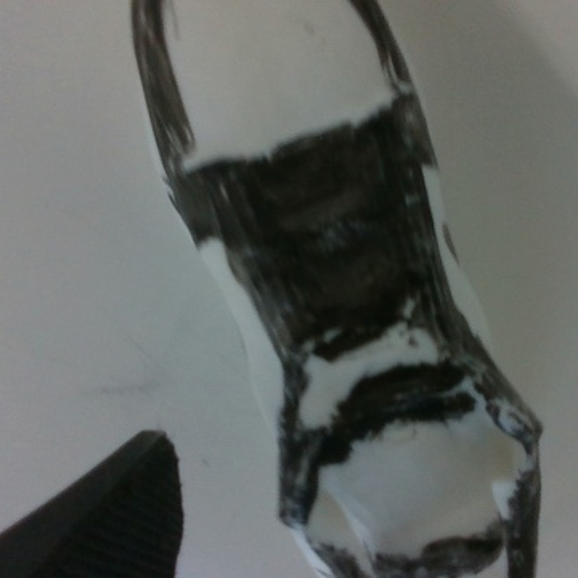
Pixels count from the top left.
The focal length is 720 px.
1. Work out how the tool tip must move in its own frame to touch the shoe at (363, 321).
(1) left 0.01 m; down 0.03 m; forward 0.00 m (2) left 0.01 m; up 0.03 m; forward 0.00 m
(2) left 0.01 m; up 0.03 m; forward 0.00 m
